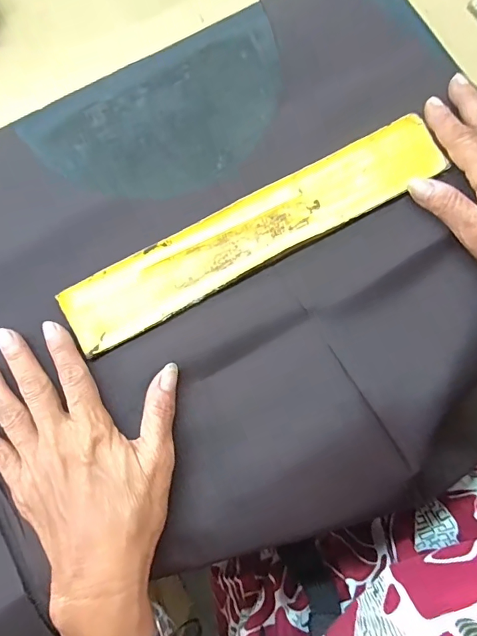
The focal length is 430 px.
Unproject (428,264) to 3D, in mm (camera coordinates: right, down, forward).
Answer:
(123, -35, 277)

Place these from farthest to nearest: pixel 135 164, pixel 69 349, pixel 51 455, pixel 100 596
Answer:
1. pixel 135 164
2. pixel 69 349
3. pixel 51 455
4. pixel 100 596

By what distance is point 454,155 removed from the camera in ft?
0.923

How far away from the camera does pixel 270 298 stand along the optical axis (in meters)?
0.277

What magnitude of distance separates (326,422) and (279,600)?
175mm

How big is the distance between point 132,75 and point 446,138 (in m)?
0.220

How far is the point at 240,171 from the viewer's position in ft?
0.966

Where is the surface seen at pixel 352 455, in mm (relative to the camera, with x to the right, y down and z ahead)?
(70, 84, 261)

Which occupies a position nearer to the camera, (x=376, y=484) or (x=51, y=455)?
(x=51, y=455)

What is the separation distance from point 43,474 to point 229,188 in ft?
0.692

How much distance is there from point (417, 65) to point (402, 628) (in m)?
0.347

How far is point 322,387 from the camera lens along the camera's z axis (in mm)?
266

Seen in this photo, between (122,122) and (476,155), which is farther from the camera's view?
(122,122)

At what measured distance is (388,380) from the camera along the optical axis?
0.267m

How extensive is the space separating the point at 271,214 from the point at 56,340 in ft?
0.521

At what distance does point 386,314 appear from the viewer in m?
0.275

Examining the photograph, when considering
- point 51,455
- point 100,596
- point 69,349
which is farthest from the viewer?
point 69,349

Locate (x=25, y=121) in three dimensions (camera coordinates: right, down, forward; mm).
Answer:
(-149, -138, 298)

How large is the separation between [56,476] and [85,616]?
6.8 cm

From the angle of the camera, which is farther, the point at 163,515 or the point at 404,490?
the point at 404,490

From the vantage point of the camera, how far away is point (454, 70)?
30.0cm

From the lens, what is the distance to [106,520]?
21.6 cm

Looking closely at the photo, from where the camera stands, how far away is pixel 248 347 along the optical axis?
27.2cm
